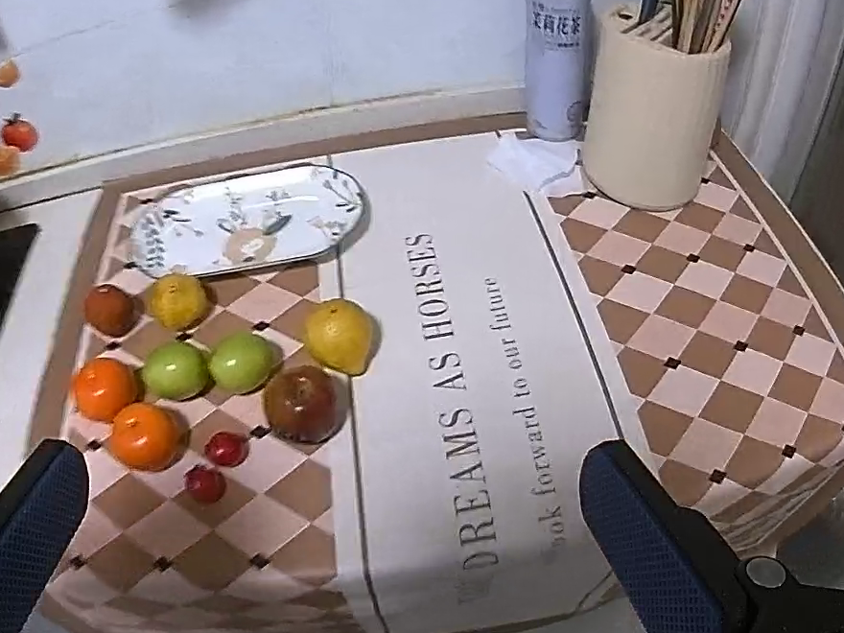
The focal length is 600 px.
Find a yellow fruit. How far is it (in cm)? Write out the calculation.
Position in the image: (339, 331)
Edges: (306, 323), (373, 346)
Apparent size = √((373 - 306)² + (346 - 323)²) = 71 px
Actual size ≈ 6.3 cm
Distance from the camera = focal length · actual size / apparent size = 600 · 6.3 / 71 = 53.2 cm
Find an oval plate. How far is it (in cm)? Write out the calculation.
Position in the image: (249, 222)
Edges: (132, 243), (363, 203)
Apparent size = √((363 - 132)² + (243 - 203)²) = 234 px
Actual size ≈ 28.0 cm
Distance from the camera = focal length · actual size / apparent size = 600 · 28.0 / 234 = 71.8 cm
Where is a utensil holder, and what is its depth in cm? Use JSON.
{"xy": [654, 109], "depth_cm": 53.6}
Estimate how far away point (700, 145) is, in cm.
55.8
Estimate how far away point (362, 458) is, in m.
0.485
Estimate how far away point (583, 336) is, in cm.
53.0
